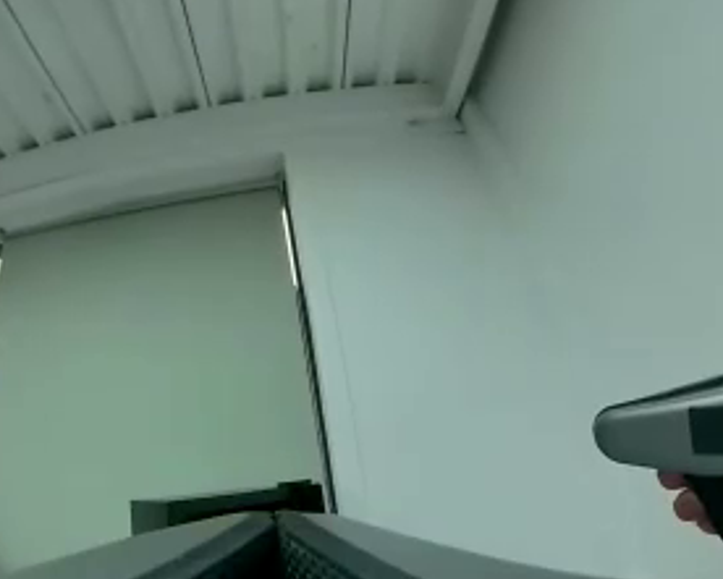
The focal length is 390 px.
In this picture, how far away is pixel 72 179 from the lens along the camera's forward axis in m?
1.879

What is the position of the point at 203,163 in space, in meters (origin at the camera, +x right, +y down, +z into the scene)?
(-0.880, -0.740, 2.092)

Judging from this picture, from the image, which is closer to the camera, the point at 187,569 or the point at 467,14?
the point at 187,569

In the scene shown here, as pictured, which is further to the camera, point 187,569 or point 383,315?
point 383,315

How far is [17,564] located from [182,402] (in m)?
1.214

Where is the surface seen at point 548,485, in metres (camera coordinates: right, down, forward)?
(0.904, 0.885, 1.685)

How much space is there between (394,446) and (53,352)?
185.1 cm

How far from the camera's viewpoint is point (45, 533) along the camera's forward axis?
1282 millimetres

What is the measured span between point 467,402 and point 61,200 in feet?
8.243

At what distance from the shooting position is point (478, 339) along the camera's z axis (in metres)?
1.976

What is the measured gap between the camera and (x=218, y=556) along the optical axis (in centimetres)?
7.5

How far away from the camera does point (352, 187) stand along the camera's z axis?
2272 mm

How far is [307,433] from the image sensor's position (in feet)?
5.892

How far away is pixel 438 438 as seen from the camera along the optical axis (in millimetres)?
1698

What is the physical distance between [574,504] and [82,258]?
9.829 ft

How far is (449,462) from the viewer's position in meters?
1.655

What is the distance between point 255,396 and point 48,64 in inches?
79.50

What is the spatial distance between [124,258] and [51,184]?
0.644 meters

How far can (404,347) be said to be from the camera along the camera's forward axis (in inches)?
74.14

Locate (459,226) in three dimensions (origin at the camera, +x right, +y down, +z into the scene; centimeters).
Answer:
(56.2, -35.9, 228.3)

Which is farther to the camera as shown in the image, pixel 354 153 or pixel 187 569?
pixel 354 153
